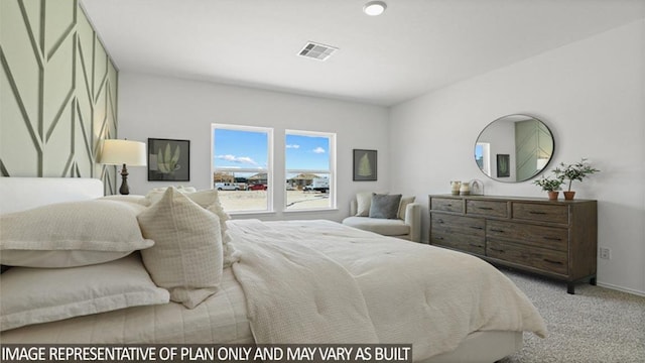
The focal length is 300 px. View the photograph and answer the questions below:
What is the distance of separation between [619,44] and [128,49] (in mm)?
4950

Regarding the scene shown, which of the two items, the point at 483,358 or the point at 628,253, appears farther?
the point at 628,253

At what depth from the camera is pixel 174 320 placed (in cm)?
102

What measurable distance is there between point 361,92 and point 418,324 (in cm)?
401

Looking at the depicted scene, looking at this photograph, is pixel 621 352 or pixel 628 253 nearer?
pixel 621 352

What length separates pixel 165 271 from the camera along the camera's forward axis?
3.69ft

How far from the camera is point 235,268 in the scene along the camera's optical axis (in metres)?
1.38

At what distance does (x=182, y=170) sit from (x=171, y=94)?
1.05 m

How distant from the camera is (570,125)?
316 cm

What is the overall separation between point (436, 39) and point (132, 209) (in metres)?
3.06

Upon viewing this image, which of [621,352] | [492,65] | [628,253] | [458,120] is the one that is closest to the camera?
[621,352]

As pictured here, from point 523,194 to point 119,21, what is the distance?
462 cm

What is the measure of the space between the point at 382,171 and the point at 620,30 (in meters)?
3.49

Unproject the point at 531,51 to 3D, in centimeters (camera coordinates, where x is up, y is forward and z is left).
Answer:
(144, 331, -233)

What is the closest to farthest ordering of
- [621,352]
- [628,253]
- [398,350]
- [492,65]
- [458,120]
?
1. [398,350]
2. [621,352]
3. [628,253]
4. [492,65]
5. [458,120]

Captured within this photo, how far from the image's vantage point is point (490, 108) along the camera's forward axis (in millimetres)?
3930

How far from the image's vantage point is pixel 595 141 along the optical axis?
2977 mm

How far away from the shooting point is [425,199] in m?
4.89

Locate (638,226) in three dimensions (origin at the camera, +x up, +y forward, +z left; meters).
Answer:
(-0.41, 2.71, -2.88)

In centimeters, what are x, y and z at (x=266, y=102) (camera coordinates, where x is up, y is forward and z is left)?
(123, 462, 87)

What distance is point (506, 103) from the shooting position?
147 inches

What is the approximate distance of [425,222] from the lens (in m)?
4.81

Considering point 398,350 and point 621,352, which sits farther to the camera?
point 621,352
